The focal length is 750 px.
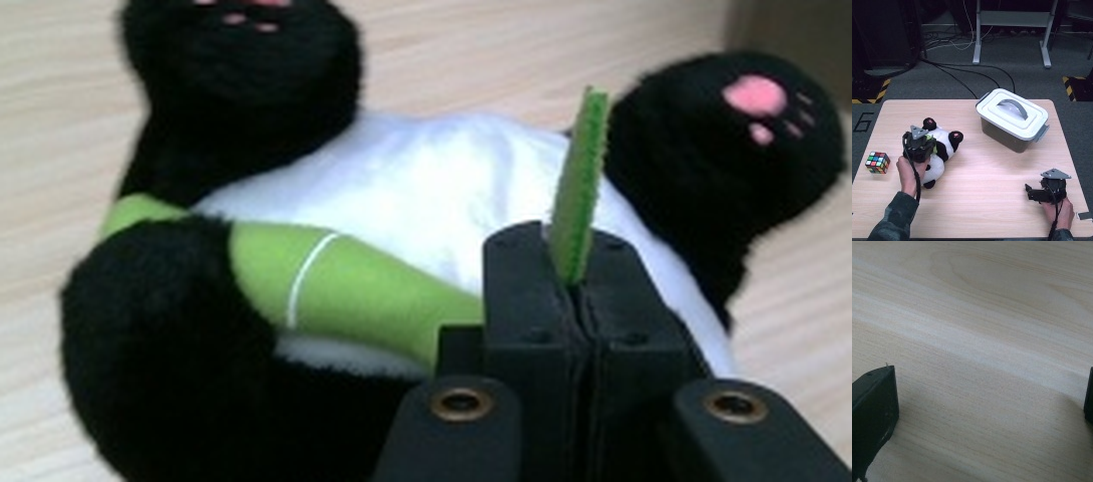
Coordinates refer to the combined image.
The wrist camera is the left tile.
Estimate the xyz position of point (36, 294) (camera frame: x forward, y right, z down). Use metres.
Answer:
(0.268, -0.133, 0.018)

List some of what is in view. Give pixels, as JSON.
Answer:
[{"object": "green leaf", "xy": [581, 184]}, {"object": "plush panda", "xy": [450, 207]}]

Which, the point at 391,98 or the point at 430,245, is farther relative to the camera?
the point at 391,98

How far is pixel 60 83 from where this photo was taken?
33.4 centimetres

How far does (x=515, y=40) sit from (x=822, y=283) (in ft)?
0.556

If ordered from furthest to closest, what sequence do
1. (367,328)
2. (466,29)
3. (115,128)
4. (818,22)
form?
(466,29), (115,128), (818,22), (367,328)

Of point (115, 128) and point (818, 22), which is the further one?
point (115, 128)

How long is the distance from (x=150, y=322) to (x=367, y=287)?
0.043m

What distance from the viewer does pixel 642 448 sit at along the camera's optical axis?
0.264ft

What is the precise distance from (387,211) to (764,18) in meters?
0.218

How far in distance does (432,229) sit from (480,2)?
23.8 cm

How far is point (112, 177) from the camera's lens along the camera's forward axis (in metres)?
0.299

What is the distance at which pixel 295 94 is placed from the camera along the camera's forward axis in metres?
0.160

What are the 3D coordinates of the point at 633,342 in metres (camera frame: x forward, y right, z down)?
(0.082, 0.023, 0.011)

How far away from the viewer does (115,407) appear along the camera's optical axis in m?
0.140

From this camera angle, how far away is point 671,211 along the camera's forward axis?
0.156 metres

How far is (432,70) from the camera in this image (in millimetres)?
329

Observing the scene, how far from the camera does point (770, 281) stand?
25.4 cm
